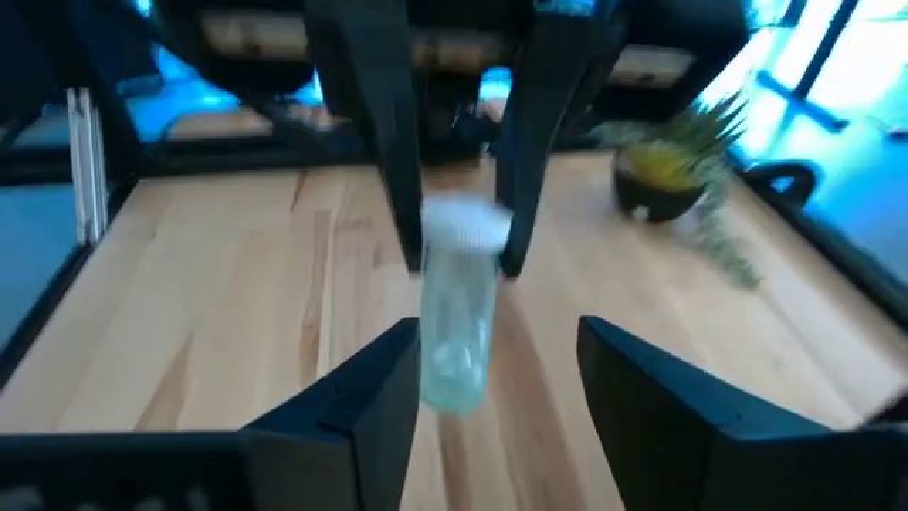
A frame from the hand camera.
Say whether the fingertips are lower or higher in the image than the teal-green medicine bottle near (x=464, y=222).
lower
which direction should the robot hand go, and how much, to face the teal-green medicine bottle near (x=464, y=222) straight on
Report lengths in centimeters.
1.0 left; 2.6 up
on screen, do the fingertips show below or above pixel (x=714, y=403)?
above
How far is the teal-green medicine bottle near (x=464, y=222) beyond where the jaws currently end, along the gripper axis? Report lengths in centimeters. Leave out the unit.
0.6
